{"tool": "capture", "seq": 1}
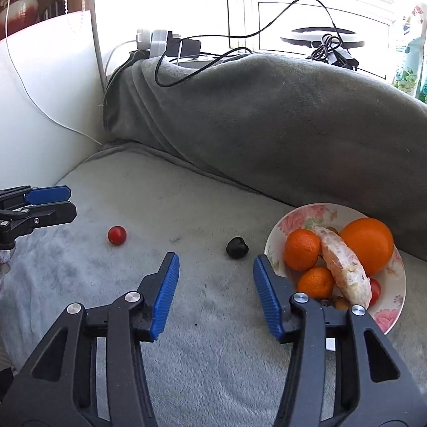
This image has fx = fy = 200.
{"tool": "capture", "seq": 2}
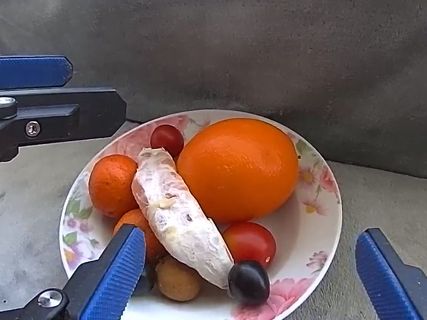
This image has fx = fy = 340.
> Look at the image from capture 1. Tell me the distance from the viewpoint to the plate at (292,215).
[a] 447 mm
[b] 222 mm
b
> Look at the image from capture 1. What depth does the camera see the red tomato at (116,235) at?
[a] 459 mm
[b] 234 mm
b
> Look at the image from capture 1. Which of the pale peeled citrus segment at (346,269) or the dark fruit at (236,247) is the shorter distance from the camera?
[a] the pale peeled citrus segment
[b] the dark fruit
a
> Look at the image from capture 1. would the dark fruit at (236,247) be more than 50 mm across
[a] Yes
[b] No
b
